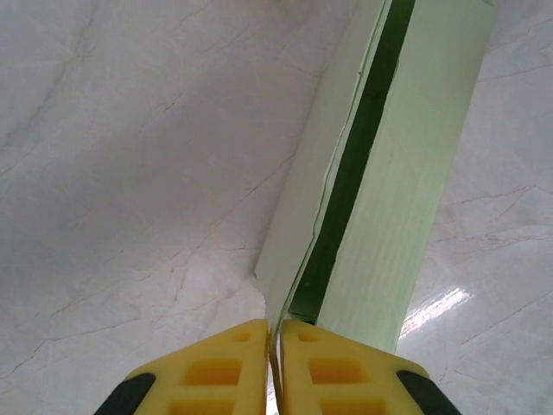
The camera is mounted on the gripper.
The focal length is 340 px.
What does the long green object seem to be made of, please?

Cardboard or stiff paper

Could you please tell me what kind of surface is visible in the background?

It is a pale grey, shiny surface with marble-like veins.

How far is the surface at <520, 177> from where the picture was taken? Use a full sentence.

From the lens, the surface at <520, 177> is about 236 millimetres away.

Taking 110 millimetres as the threshold, is the surface at <414, 356> beyond it from the camera? (Y/N)

Y.

What depth would a depth sensor at the camera report for the long open sleeve at <406, 173>? Use a full sentence.

The estimated depth of the long open sleeve at <406, 173> from the camera is 121 millimetres.

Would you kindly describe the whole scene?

A long, light green box-like object with a dark gap along its length lies diagonally on a glossy, pale grey surface with faint veins. At the bottom, two yellow gripper fingers with black parts meet at one edge of the object. A bright reflection shines on the surface at the right.

Please report the distance between the lens and the surface at <68, 154>. Use a full sentence.

Measured from the camera, the surface at <68, 154> is 225 millimetres away.

